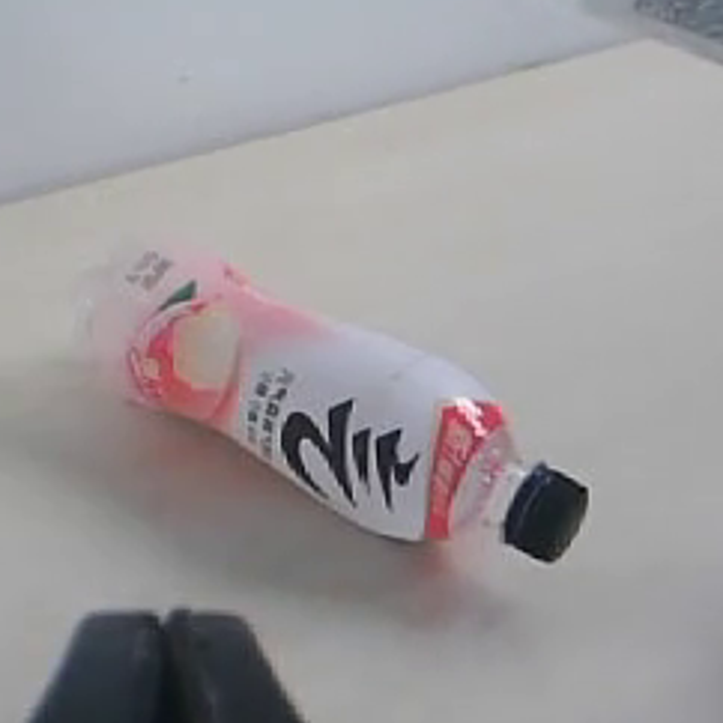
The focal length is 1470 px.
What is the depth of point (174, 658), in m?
0.105
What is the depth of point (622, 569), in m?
0.530
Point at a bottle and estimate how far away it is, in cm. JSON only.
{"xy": [362, 422], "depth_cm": 50.7}
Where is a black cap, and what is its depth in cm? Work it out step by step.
Position in the image: (548, 506)
Edge pixels: (526, 553), (564, 476)
Size in pixels = sqrt((564 - 526)^2 + (553 - 476)^2) = 86 px
Actual size: about 2.9 cm
Depth = focal length * actual size / size in pixels = 1470 * 2.9 / 86 = 49.6 cm
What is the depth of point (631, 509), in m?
0.555
